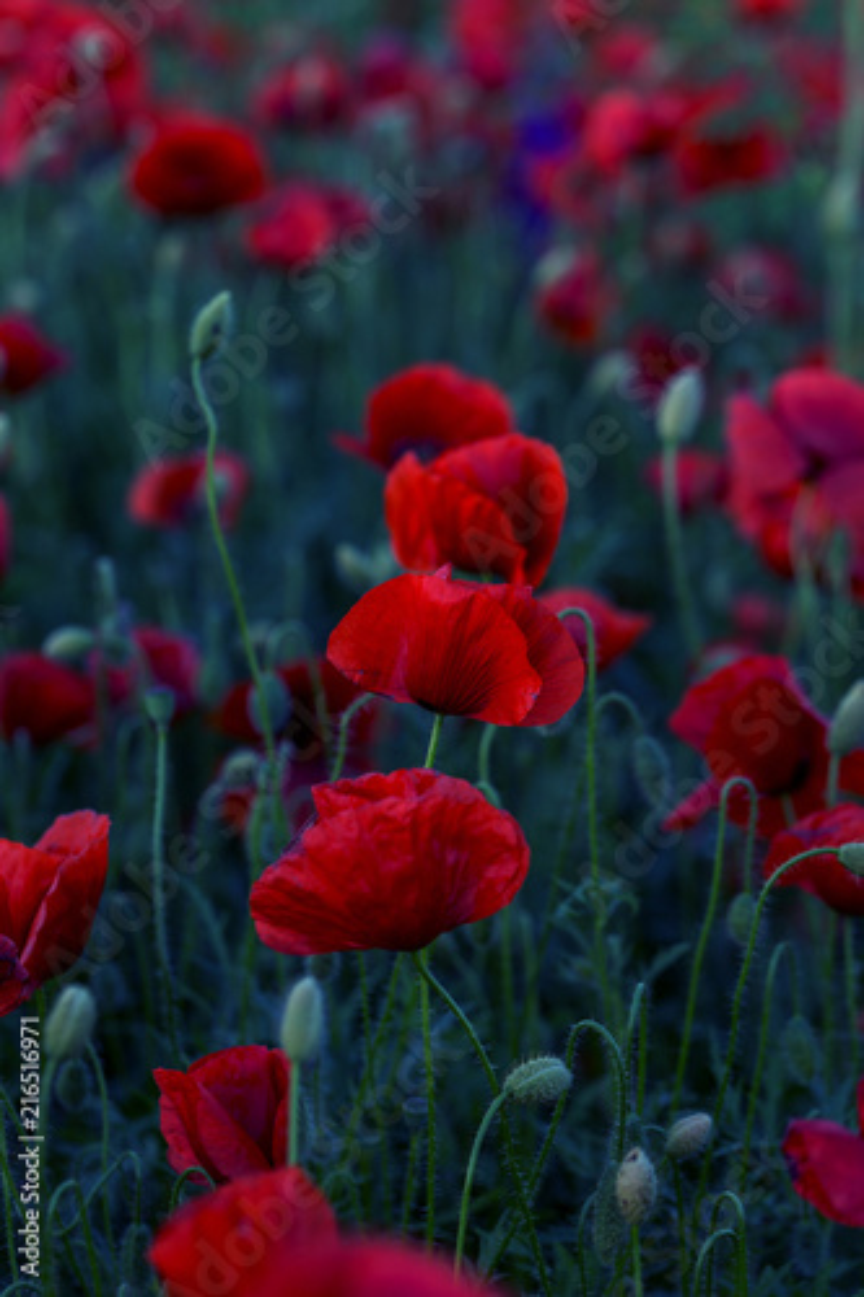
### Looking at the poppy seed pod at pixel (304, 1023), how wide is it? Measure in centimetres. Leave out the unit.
0.9

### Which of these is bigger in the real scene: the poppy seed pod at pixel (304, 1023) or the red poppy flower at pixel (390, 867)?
red poppy flower

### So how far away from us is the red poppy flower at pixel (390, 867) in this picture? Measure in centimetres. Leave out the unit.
54.9

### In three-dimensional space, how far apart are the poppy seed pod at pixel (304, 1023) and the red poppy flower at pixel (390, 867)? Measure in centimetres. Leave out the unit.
4.2

